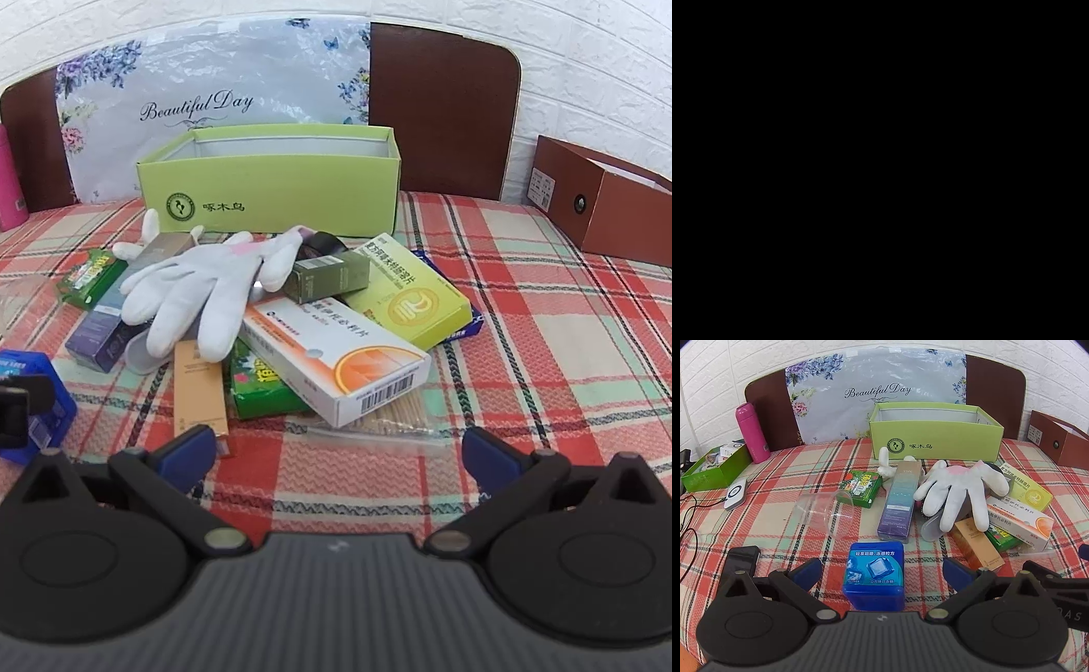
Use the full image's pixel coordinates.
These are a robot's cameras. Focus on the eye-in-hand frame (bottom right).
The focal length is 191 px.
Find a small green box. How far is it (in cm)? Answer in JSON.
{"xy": [860, 487], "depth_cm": 30.4}
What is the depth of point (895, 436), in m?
0.353
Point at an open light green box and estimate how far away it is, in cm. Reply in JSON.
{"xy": [935, 433], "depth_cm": 34.0}
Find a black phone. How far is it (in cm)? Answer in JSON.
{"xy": [743, 558], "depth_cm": 23.0}
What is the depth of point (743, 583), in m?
0.070
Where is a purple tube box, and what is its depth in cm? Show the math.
Location: (899, 500)
Endpoints: (886, 495), (914, 502)
Apparent size = √((914 - 886)² + (502 - 495)²) = 29 px
True size ≈ 4.2 cm
Depth = focal length · true size / apparent size = 191 · 4.2 / 29 = 27.7 cm
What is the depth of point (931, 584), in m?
0.200
